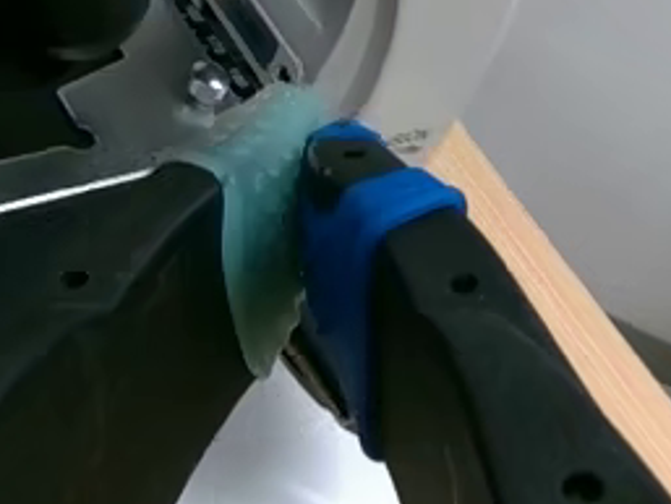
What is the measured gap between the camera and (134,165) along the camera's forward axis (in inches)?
7.54

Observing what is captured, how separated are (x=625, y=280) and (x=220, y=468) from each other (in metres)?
1.190

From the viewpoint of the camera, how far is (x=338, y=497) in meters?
0.323

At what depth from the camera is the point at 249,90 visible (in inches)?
8.67

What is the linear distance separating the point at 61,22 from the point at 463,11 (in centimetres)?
8.5

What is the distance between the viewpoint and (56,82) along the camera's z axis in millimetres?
198

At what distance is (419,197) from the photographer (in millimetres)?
103

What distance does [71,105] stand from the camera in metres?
0.195

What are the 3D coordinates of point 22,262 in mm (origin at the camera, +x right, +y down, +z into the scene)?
(-51, 1, 171)

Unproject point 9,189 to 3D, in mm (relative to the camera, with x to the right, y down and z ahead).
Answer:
(-56, -11, 179)

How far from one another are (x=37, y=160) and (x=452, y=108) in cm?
10.7

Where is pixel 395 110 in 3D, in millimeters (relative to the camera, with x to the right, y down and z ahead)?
(14, -34, 241)

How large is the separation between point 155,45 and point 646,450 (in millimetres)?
331

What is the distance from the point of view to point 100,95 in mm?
199

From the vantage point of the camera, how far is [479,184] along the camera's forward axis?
0.538m

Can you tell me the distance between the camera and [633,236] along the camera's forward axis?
1.354 meters
